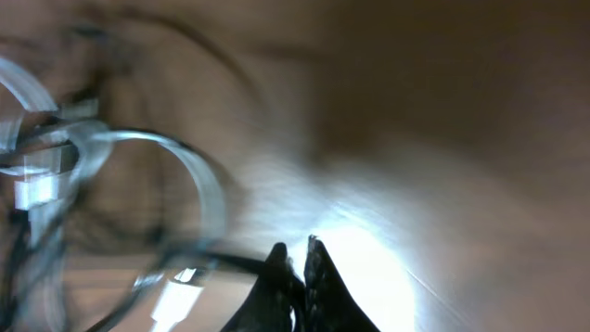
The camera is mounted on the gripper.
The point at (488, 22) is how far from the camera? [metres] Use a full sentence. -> The point at (488, 22) appears at a camera distance of 0.109 metres.
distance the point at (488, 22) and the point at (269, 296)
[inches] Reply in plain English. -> Straight-line distance, the point at (488, 22) to the point at (269, 296): 4.7 inches.
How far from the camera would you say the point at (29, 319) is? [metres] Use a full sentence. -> In this image, the depth of the point at (29, 319) is roughly 0.190 metres.
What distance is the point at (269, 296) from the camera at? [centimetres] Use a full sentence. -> The point at (269, 296) lies at roughly 6.4 centimetres from the camera.
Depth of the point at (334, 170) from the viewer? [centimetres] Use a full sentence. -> The point at (334, 170) has a depth from the camera of 13.2 centimetres.
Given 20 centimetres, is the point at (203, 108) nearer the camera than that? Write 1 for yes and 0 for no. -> 1
